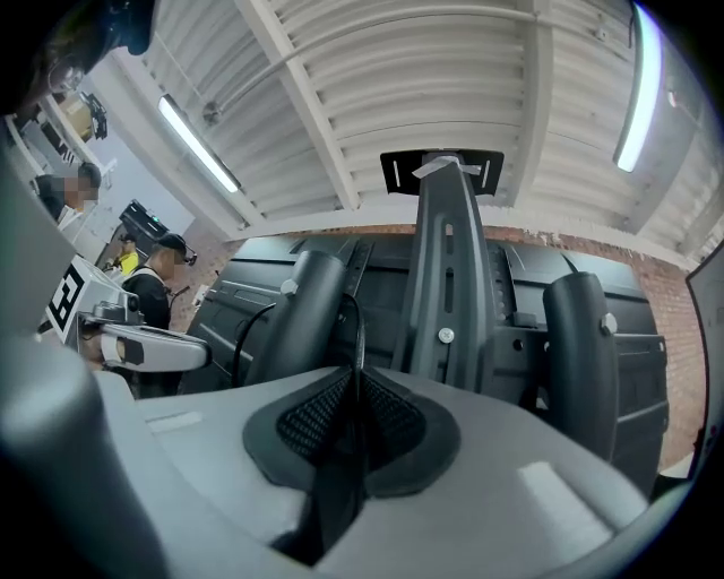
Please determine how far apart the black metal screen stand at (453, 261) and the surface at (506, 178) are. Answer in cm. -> 152.5 centimetres
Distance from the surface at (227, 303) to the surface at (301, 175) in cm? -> 159.5 centimetres
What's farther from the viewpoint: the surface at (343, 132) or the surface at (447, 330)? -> The surface at (343, 132)
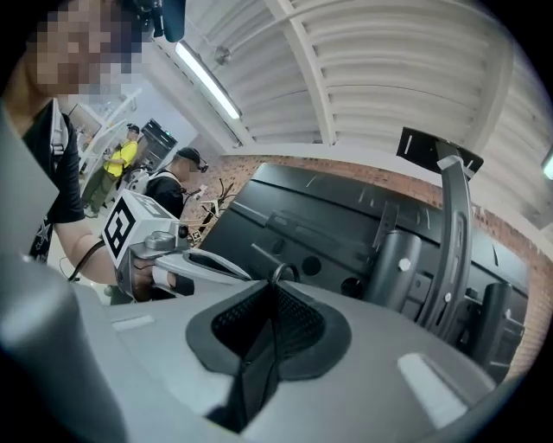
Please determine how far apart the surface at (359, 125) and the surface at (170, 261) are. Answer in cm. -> 162.1 centimetres
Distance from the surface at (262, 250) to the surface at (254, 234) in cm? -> 13.2 centimetres
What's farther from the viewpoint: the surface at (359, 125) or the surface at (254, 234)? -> The surface at (359, 125)
